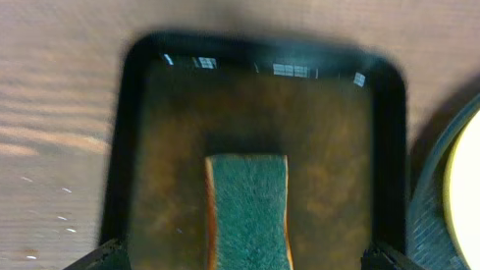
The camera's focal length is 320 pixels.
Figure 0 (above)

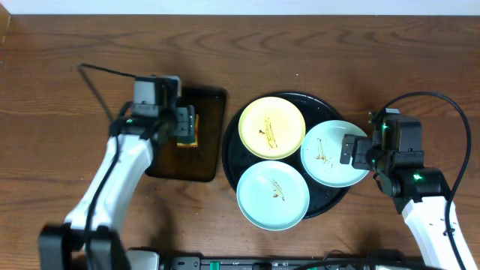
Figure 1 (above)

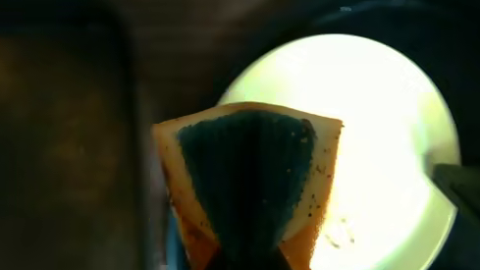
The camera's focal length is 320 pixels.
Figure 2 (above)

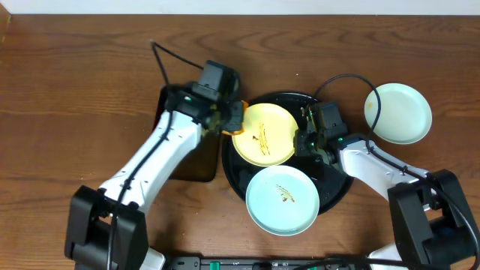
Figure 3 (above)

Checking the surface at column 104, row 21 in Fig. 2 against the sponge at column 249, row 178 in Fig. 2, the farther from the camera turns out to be the surface at column 104, row 21 in Fig. 2.
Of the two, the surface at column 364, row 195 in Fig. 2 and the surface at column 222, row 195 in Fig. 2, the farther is the surface at column 364, row 195 in Fig. 2.
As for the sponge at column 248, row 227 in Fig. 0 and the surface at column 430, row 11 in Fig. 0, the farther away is the surface at column 430, row 11 in Fig. 0.
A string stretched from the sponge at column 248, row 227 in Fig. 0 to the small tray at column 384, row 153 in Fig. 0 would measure 4.4 inches.
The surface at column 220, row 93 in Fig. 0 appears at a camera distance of 9.4 inches.
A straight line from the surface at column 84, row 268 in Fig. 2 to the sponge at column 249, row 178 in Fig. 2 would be 6.6 inches long.
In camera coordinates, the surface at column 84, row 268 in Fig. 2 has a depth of 7.6 inches.
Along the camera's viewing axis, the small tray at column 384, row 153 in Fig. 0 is 8.8 inches out.
